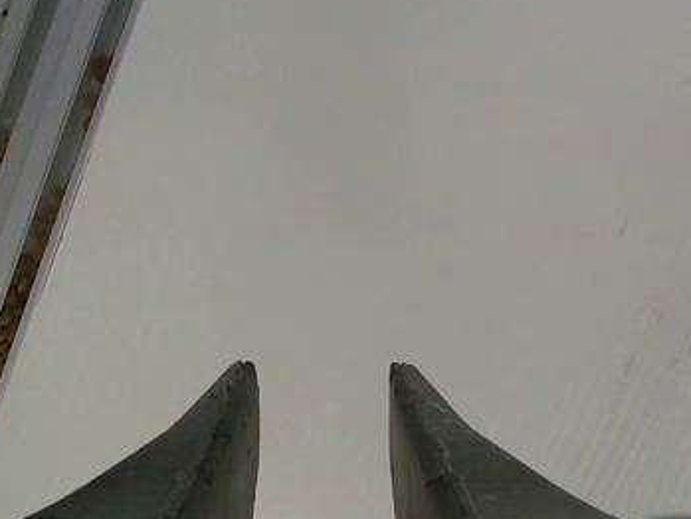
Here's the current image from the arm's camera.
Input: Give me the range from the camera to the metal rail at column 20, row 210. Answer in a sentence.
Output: Looking through the camera, the metal rail at column 20, row 210 is about 0.285 m away.
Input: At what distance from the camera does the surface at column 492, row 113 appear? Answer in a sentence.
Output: The surface at column 492, row 113 has a depth from the camera of 0.263 m.
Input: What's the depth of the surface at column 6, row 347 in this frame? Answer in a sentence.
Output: The depth of the surface at column 6, row 347 is 0.279 m.
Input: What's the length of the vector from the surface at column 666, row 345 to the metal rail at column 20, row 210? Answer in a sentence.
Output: distance from the surface at column 666, row 345 to the metal rail at column 20, row 210 is roughly 0.236 m
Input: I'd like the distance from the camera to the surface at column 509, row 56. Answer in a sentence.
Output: From the lens, the surface at column 509, row 56 is about 0.263 m away.
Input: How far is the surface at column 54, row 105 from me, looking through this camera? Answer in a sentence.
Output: The surface at column 54, row 105 has a depth from the camera of 0.288 m.
